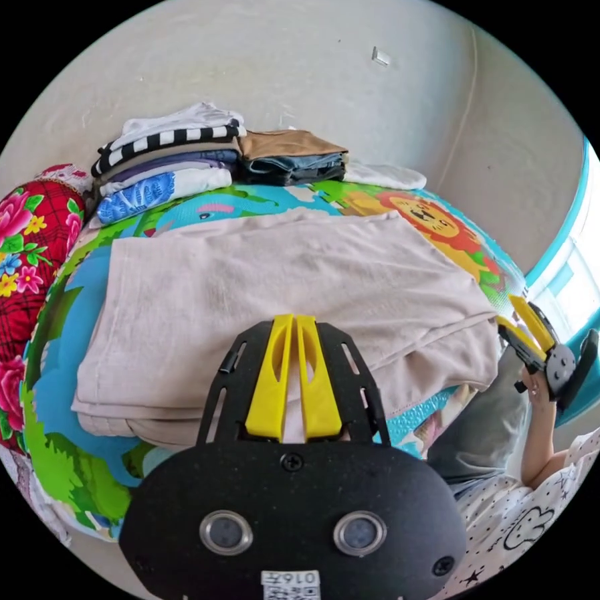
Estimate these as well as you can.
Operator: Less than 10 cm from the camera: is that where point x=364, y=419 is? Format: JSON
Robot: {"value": true}
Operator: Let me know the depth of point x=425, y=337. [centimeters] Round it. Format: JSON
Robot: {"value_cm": 17}
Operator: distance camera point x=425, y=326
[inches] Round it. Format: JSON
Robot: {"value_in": 7}
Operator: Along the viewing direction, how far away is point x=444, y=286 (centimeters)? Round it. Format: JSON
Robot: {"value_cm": 21}
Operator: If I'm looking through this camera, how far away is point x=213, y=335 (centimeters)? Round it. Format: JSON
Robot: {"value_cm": 16}
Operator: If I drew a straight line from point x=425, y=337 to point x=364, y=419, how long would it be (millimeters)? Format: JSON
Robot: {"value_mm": 160}
